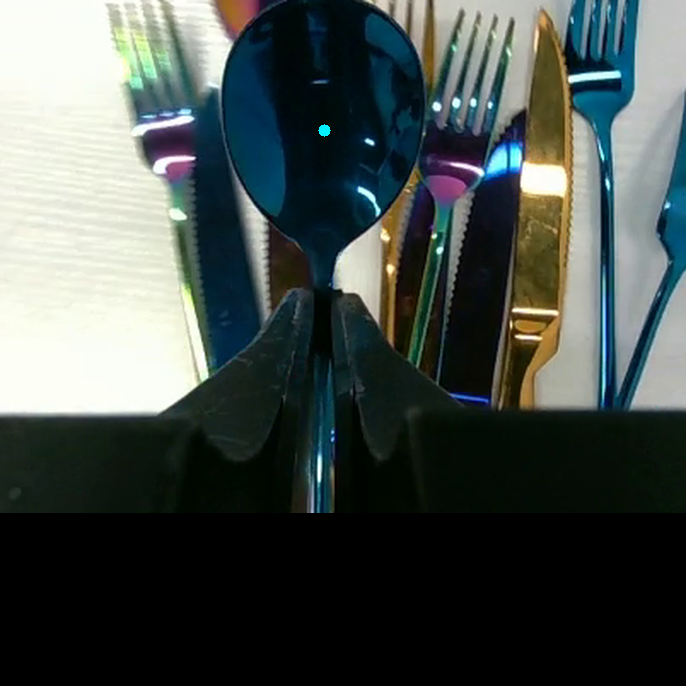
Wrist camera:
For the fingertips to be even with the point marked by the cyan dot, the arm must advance 25 millimetres.
